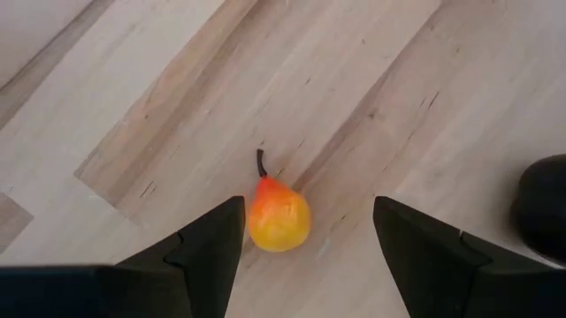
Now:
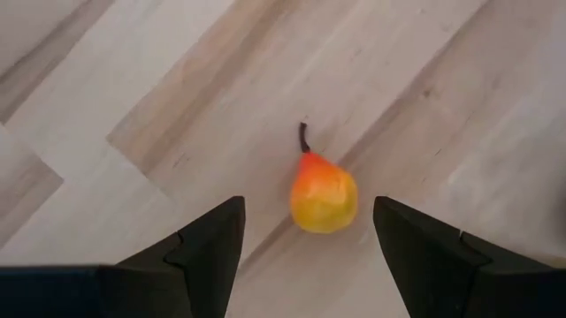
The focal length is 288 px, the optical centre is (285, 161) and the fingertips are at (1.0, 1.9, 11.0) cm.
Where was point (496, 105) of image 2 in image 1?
[433, 124]
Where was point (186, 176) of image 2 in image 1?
[152, 205]
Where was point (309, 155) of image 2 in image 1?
[266, 180]
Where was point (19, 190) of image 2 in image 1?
out of view
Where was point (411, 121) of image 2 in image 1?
[359, 141]
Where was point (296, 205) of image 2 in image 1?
[255, 228]
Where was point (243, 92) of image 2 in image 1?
[202, 124]
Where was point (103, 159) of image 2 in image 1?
[71, 193]
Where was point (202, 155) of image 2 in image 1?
[166, 185]
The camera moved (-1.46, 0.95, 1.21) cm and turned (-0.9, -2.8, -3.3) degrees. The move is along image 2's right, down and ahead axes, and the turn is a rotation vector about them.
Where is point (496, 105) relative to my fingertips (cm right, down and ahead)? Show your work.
Same point in image 1: (433, 124)
Lens distortion: small
With the camera's turn undone = (433, 124) rotated by (0.9, 2.8, 3.3) degrees = (454, 128)
Parallax in x = 454 − 496 = -42 px
Pixels from centre = 454 − 285 = 169 px
Depth = (focal length × move right − pixels from centre × move ahead) ÷ parallax = (288 × (-1.46) − 169 × 1.21) ÷ (-42) = (-420.48 − 204.49) ÷ (-42) = -624.97 ÷ (-42) = 14.9 cm
Right of the camera ≈ 11.1 cm
Down from the camera ≈ -3.0 cm
From the fingertips = (right, down, depth) − fingertips = (11.1, -3.0, 14.9) − (1.0, 1.9, 11.0) = (10.1, -4.9, 3.9) cm
Between the fingers? no
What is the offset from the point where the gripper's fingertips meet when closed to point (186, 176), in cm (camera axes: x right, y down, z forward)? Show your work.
Same point in image 1: (152, 205)
Lens distortion: small
With the camera's turn undone = (152, 205) rotated by (0.9, 2.8, 3.3) degrees = (167, 192)
Parallax in x = 167 − 186 = -19 px
Pixels from centre = 167 − 285 = -118 px
Depth = (focal length × move right − pixels from centre × move ahead) ÷ parallax = (288 × (-1.46) − (-118) × 1.21) ÷ (-19) = (-420.48 − (-142.78)) ÷ (-19) = -277.7 ÷ (-19) = 14.6 cm
Right of the camera = (x − centre x) × depth ÷ focal length = (186 − 285) × 14.6 ÷ 288 = -5.0 cm
Down from the camera = (y − centre y) × depth ÷ focal length = (176 − 161) × 14.6 ÷ 288 = 0.8 cm
From the fingertips = (right, down, depth) − fingertips = (-5.0, 0.8, 14.6) − (1.0, 1.9, 11.0) = (-6.0, -1.1, 3.6) cm
Between the fingers? no
